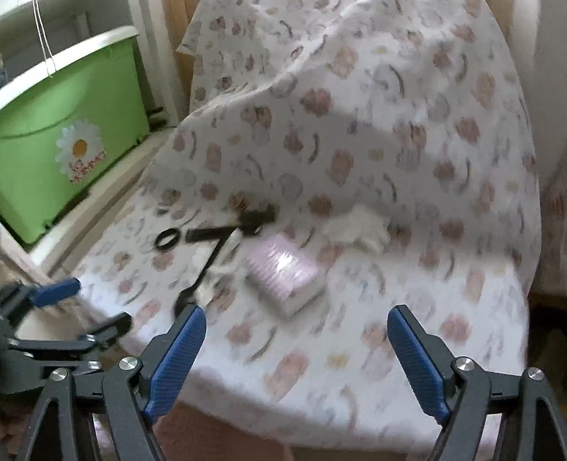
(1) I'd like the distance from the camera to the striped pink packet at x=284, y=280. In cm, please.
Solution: 24.2
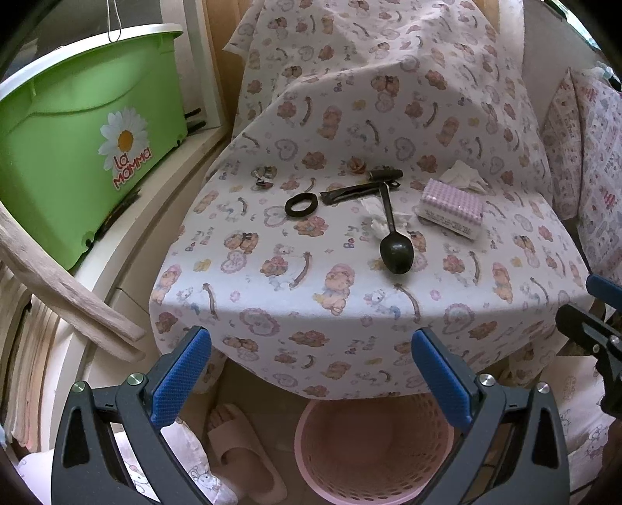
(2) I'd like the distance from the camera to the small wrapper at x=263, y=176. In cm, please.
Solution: 31.6
